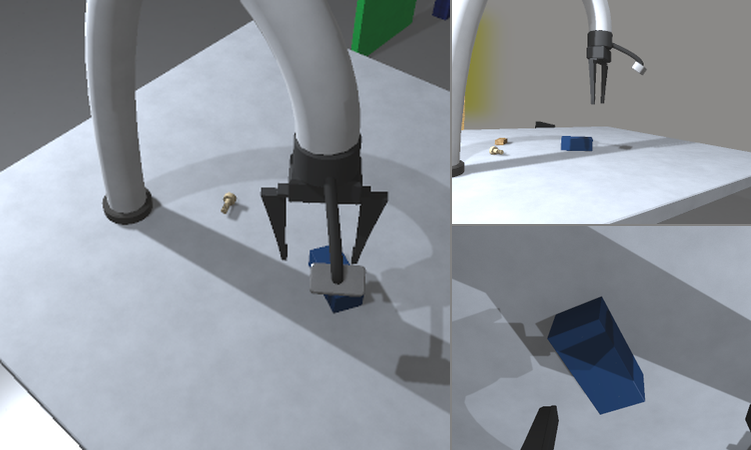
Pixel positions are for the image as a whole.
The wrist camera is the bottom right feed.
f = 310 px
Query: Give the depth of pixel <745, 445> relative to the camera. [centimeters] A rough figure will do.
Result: 39 centimeters
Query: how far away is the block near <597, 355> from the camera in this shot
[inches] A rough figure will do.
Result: 11 inches
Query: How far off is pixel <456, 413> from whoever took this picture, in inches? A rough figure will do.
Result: 15 inches
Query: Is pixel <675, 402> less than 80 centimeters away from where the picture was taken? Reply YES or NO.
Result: YES
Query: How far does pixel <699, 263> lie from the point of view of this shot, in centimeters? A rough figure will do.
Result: 26 centimeters
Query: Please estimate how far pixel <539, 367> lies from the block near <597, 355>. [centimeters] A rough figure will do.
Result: 9 centimeters
